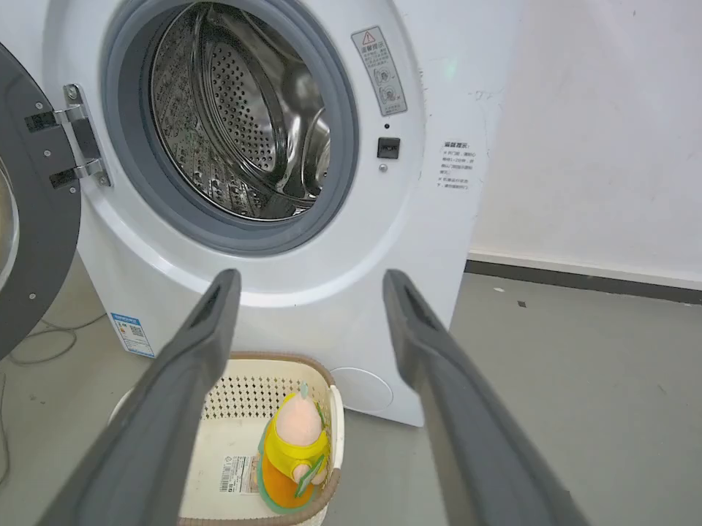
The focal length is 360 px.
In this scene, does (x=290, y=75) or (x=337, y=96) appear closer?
(x=337, y=96)

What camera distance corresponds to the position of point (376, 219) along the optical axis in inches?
17.07

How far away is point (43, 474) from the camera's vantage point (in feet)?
1.697

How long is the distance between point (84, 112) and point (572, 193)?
948mm

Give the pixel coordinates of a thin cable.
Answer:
(4, 440)

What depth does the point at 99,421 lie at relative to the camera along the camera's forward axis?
602 millimetres

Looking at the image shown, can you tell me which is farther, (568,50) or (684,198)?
(684,198)

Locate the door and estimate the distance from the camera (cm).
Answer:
(47, 220), 42.5 cm

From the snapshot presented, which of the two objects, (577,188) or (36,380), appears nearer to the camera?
(36,380)

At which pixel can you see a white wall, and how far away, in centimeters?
(628, 131), 77.3 centimeters

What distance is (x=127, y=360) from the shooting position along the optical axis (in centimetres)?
72.3

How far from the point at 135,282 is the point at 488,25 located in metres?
0.591

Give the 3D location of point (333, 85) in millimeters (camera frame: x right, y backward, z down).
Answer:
(-18, -359, -178)

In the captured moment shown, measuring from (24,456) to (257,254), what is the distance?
555mm

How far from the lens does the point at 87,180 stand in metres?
0.480

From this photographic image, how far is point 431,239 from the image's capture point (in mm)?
413

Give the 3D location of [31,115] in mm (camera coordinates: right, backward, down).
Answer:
(-380, -373, -178)

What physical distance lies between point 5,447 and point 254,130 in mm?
784

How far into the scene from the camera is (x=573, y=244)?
0.920 m

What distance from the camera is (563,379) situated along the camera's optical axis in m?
0.747
